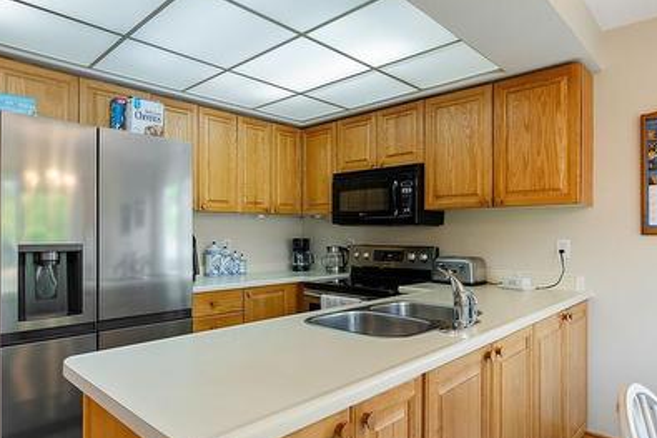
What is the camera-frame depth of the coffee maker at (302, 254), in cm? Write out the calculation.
Edges: (302, 237), (302, 271)
Actual size across the view ≈ 33.0 cm
Size in the image = 271 - 237 = 34 px
Focal length ≈ 420 px
Distance from the camera = focal length * actual size / size in the image = 420 * 33.0 / 34 = 407.6 cm
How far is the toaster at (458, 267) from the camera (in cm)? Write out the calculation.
Edges: (433, 268), (487, 272)
Actual size across the view ≈ 35.8 cm
Size in the image = sqrt((487 - 433)^2 + (272 - 268)^2) = 54 px
Distance from the camera = focal length * actual size / size in the image = 420 * 35.8 / 54 = 278.4 cm
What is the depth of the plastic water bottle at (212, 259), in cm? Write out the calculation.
Edges: (212, 241), (212, 277)
Actual size across the view ≈ 29.4 cm
Size in the image = 277 - 241 = 36 px
Distance from the camera = focal length * actual size / size in the image = 420 * 29.4 / 36 = 343.0 cm
